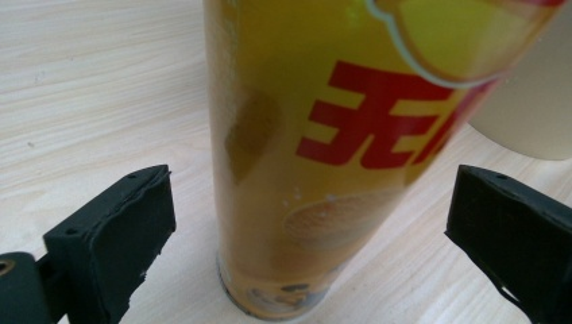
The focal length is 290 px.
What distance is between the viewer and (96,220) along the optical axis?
0.197ft

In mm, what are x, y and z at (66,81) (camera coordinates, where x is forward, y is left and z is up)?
(247, 187, 69)

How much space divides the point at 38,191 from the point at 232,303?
0.465 ft

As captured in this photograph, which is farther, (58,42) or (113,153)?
(58,42)

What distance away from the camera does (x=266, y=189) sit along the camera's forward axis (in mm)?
83

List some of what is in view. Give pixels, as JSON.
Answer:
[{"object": "can", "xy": [350, 147]}]

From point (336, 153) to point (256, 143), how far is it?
2.0 centimetres

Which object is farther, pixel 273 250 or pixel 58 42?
pixel 58 42

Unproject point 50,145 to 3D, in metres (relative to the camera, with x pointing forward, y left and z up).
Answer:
(0.205, 0.167, 0.012)

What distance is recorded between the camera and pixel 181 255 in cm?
17.2

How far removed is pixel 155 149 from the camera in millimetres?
218

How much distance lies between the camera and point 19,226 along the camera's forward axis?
168 millimetres

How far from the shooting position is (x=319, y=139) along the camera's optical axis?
2.58 inches

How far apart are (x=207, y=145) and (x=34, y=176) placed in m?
0.11

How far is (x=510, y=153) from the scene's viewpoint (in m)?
0.28

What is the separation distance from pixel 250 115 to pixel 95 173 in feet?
0.58

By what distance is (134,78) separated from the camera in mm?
263

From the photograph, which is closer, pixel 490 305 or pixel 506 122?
pixel 490 305
